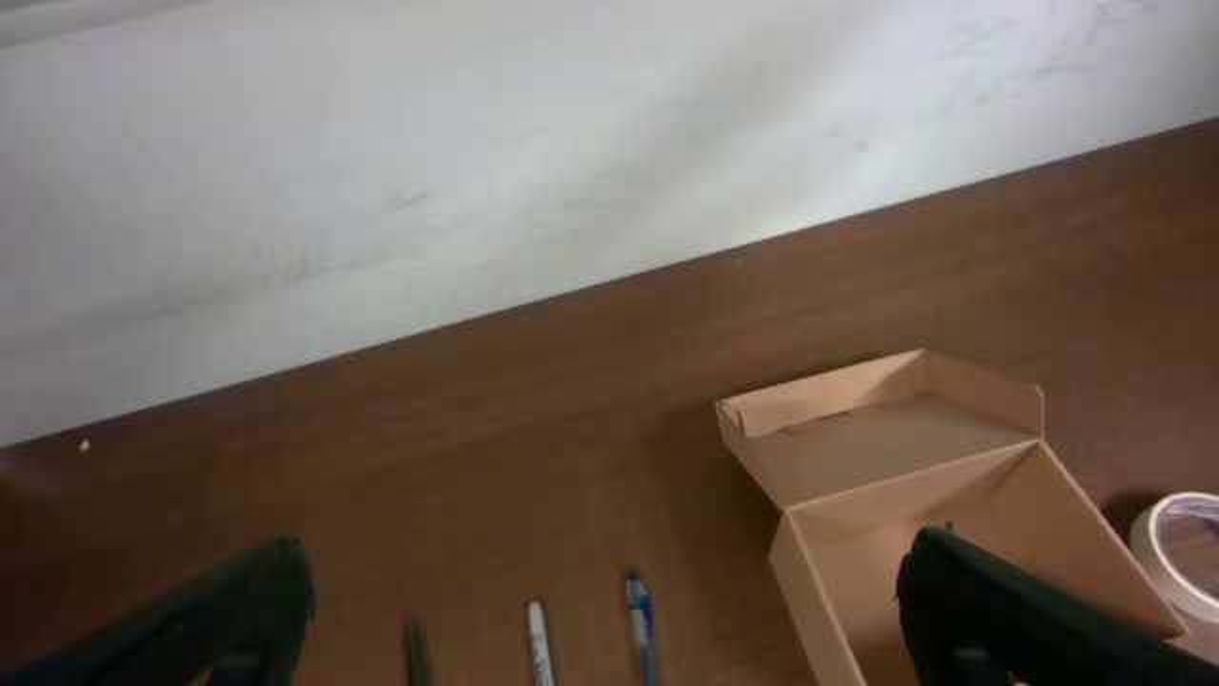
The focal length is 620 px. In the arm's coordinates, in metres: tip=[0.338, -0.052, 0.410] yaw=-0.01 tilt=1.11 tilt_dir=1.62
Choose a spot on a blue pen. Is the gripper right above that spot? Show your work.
Blue pen: at (637, 593)
Where the gripper would land: below the picture
Offset right in the picture ≈ -0.023 m
Offset up in the picture ≈ 0.110 m
Picture right, in the arm's axes = (cos(yaw), sin(yaw)) = (cos(-0.01), sin(-0.01)) = (1.000, -0.010)
Picture up, in the arm's axes = (-sin(yaw), cos(yaw)) = (0.010, 1.000)
Move = offset right × picture right + offset up × picture up = -0.023 × (1.000, -0.010) + 0.110 × (0.010, 1.000) = (-0.022, 0.110) m
Target = tip + move = (0.338, -0.052) + (-0.022, 0.110) = (0.316, 0.058) m
Distance to move = √((-0.022)² + 0.110²) = 0.112 m
Lined up (within 0.02 m)? 0.112 ≥ 0.02, so no
